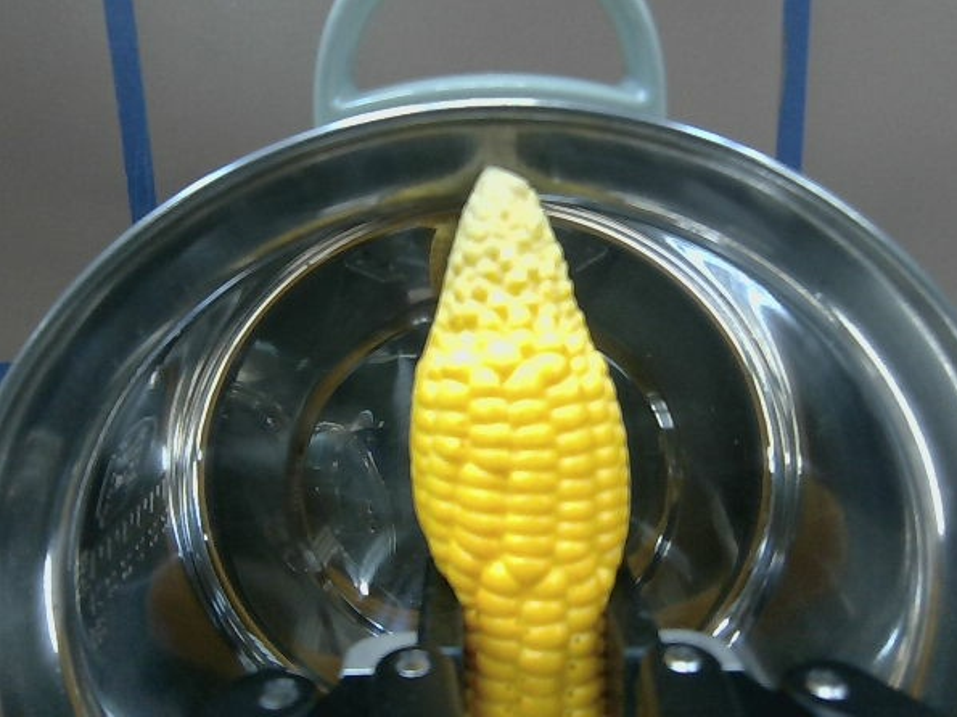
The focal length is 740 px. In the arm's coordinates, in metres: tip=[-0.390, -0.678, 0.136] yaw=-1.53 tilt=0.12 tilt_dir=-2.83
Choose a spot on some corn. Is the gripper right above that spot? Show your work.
Corn: at (520, 467)
Going straight down, the gripper lands at: (523, 600)
Offset right in the picture ≈ -0.003 m
Offset up in the picture ≈ 0.042 m
Picture right, in the arm's axes = (cos(yaw), sin(yaw)) = (cos(-1.53), sin(-1.53)) = (0.041, -0.999)
Picture up, in the arm's axes = (-sin(yaw), cos(yaw)) = (0.999, 0.041)
Move = offset right × picture right + offset up × picture up = -0.003 × (0.041, -0.999) + 0.042 × (0.999, 0.041) = (0.042, 0.005) m
New position = tip + move = (-0.390, -0.678) + (0.042, 0.005) = (-0.348, -0.673) m
Distance to move = √(0.042² + 0.005²) = 0.042 m
Lined up (within 0.02 m)? 0.042 ≥ 0.02, so no
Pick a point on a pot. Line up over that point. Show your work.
Pot: at (188, 516)
Going straight down, the gripper lands at: (523, 600)
Offset right in the picture ≈ -0.094 m
Offset up in the picture ≈ -0.011 m, ignoring height (the point only appears above the landing spot because of the viewpoint)
Picture right, in the arm's axes = (cos(yaw), sin(yaw)) = (cos(-1.53), sin(-1.53)) = (0.041, -0.999)
Picture up, in the arm's axes = (-sin(yaw), cos(yaw)) = (0.999, 0.041)
Move = offset right × picture right + offset up × picture up = -0.094 × (0.041, -0.999) + (-0.011) × (0.999, 0.041) = (-0.015, 0.093) m
New position = tip + move = (-0.390, -0.678) + (-0.015, 0.093) = (-0.405, -0.585) m
Distance to move = √((-0.015)² + 0.093²) = 0.094 m
Lined up already (within 0.02 m)? 0.094 ≥ 0.02, so no
